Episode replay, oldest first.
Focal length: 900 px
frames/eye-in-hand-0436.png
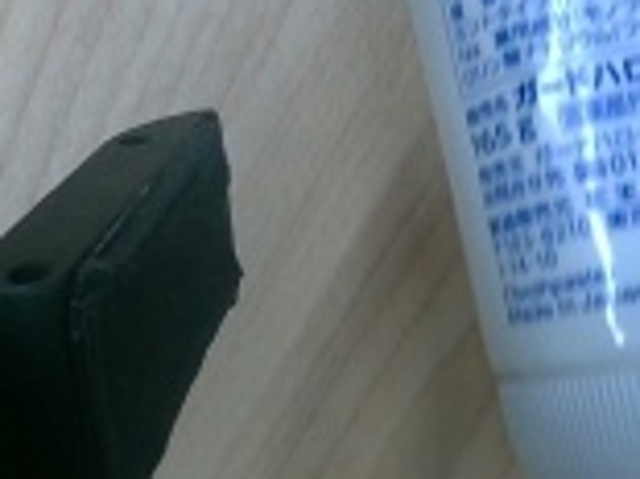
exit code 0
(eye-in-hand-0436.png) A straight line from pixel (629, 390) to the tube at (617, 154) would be 2.3 cm long.
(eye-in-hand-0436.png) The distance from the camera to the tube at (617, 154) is 8.5 cm.
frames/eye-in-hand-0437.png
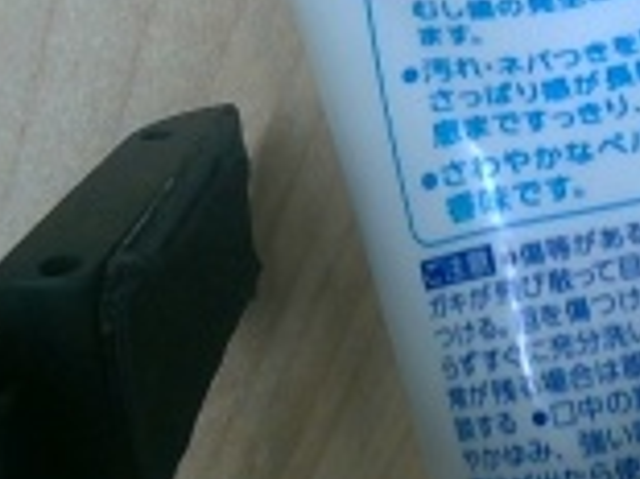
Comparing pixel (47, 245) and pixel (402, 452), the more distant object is pixel (402, 452).
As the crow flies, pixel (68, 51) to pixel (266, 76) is 2.3 cm.
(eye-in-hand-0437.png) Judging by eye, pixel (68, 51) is 10.9 cm from the camera.
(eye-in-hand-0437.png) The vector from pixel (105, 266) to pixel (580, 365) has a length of 3.9 cm.
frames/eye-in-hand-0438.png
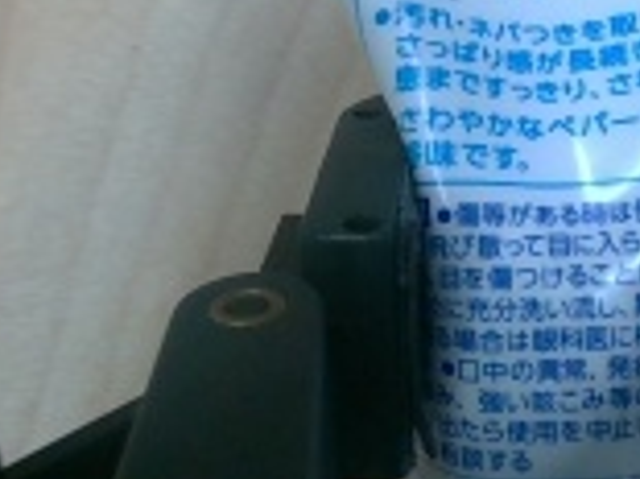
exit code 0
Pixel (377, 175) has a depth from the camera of 9.0 cm.
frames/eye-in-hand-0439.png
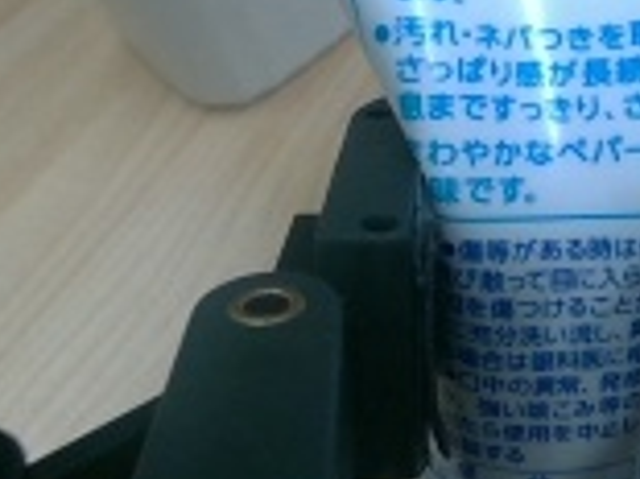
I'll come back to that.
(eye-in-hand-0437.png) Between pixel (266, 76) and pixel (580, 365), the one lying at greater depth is pixel (266, 76).
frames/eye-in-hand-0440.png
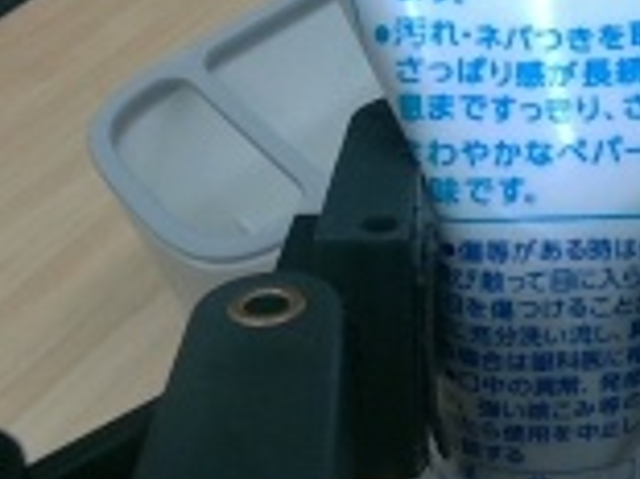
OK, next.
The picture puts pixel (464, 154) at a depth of 8.9 cm.
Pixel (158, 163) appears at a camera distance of 26.9 cm.
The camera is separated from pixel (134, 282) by 36.2 cm.
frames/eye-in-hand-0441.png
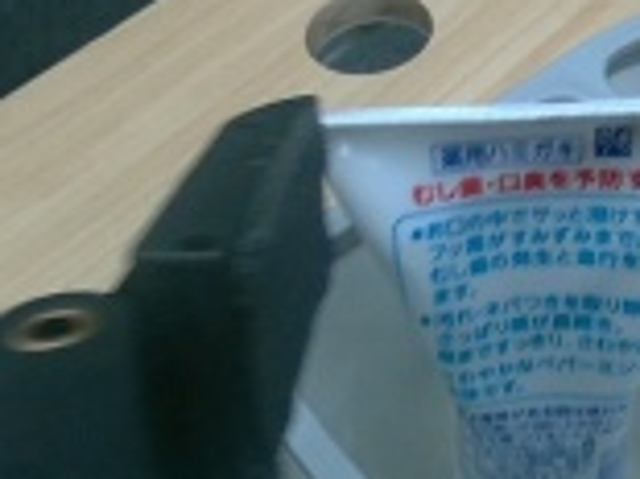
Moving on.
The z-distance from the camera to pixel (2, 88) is 137.2 cm.
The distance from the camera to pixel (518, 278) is 10.5 cm.
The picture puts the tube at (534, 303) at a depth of 10.7 cm.
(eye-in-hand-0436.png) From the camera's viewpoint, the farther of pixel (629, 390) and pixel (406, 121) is pixel (406, 121).
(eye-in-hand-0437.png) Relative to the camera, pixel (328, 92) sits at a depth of 8.8 cm.
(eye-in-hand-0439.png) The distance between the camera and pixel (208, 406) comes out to 6.7 cm.
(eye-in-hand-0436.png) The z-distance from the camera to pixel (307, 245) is 13.0 cm.
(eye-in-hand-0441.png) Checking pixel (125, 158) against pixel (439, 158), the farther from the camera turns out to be pixel (125, 158).
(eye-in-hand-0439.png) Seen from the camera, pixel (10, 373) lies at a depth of 25.4 cm.
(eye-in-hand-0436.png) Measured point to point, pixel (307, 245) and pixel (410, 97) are 2.6 cm apart.
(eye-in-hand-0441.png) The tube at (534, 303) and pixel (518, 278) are 0.4 cm apart.
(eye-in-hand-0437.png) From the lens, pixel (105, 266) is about 7.1 cm away.
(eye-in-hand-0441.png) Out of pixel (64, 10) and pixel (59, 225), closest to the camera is pixel (59, 225).
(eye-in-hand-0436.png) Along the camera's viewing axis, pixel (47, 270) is 7.5 cm out.
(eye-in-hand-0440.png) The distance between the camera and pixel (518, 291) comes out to 9.2 cm.
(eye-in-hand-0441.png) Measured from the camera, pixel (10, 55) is 141.7 cm away.
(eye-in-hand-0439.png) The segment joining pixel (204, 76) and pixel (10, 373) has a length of 9.5 cm.
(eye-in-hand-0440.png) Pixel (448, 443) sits 10.2 cm from the camera.
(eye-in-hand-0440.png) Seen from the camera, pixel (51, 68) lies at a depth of 44.8 cm.
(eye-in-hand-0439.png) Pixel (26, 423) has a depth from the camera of 24.7 cm.
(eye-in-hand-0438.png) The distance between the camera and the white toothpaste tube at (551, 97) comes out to 8.4 cm.
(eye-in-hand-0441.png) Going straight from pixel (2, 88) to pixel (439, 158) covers 136.9 cm.
